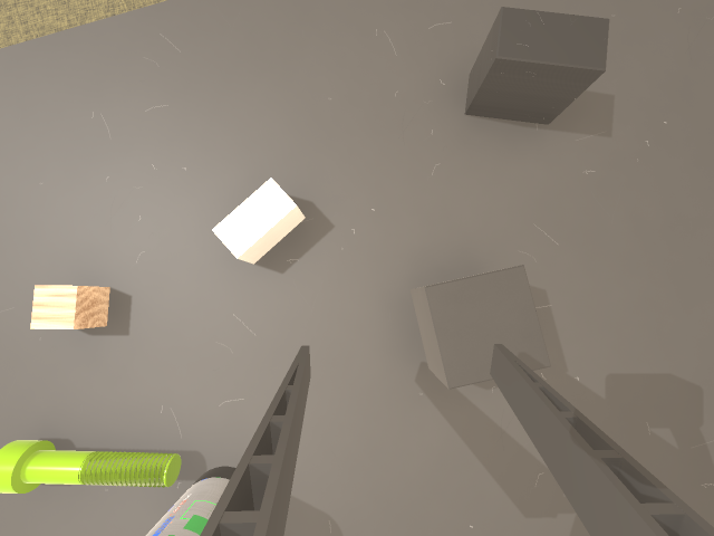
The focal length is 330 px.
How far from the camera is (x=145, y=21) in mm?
273

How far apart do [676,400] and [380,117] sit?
298 millimetres

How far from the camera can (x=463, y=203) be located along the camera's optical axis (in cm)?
25.4

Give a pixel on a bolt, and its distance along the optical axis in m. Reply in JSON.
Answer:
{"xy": [81, 467], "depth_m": 0.218}

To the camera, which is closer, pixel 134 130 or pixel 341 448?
pixel 341 448

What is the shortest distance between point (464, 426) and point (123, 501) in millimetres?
249

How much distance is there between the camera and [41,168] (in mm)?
262

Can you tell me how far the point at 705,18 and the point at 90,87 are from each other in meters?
0.49

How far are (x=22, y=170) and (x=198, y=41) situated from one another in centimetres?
17.1

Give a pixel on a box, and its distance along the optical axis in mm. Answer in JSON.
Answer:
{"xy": [536, 65], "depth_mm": 200}

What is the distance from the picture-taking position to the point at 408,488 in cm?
23.6

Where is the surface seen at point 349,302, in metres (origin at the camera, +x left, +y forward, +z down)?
(0.005, 0.249, 0.025)

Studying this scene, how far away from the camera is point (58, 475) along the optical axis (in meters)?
0.22

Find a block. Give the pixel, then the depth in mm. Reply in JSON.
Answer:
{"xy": [259, 222], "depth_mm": 221}

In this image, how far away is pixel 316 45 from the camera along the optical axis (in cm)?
26.8

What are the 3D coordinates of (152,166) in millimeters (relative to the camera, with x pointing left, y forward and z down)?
(160, 261, -79)

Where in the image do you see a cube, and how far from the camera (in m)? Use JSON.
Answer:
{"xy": [69, 307], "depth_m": 0.222}

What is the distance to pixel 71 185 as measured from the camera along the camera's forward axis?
10.26 inches

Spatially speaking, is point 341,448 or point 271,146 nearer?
point 341,448

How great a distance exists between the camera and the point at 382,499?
0.24m
